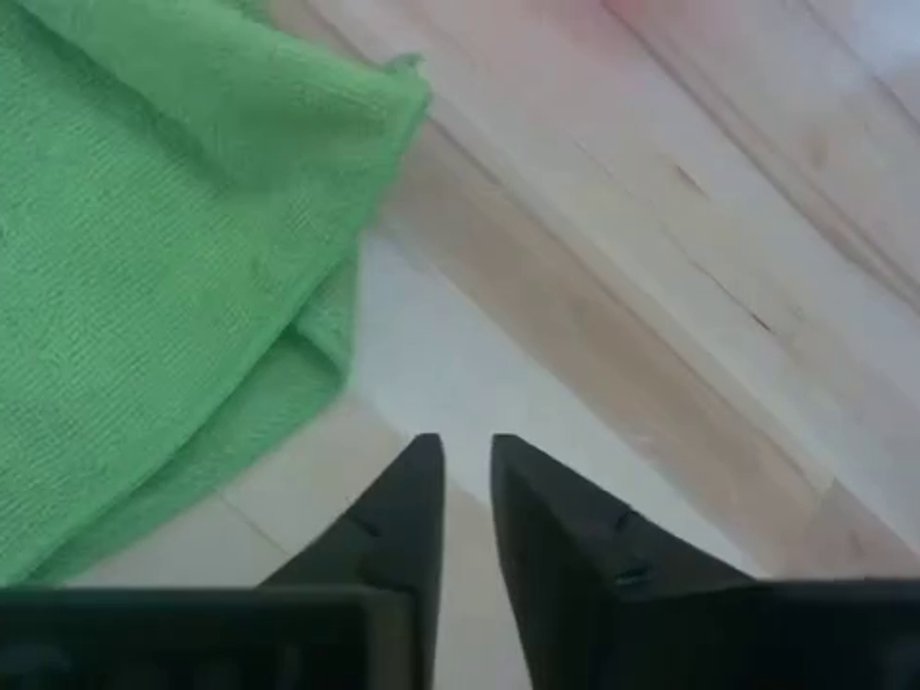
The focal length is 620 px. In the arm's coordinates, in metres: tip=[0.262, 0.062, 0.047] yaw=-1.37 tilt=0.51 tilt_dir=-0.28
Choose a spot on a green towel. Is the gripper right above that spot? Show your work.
Green towel: at (94, 169)
Where the gripper would land: (383, 435)
Error right in the image ≈ -0.079 m
Error up in the image ≈ 0.070 m
Image right, in the arm's axes = (cos(yaw), sin(yaw)) = (cos(-1.37), sin(-1.37)) = (0.199, -0.980)
Image up, in the arm's axes = (-sin(yaw), cos(yaw)) = (0.980, 0.199)
Move = error right · image right + error up · image up = -0.079 · (0.199, -0.980) + 0.070 · (0.980, 0.199) = (0.053, 0.091) m
Target = tip + move = (0.262, 0.062) + (0.053, 0.091) = (0.315, 0.153) m
Distance to move = √(0.053² + 0.091²) = 0.105 m
Lined up (within 0.02 m)? 0.105 ≥ 0.02, so no
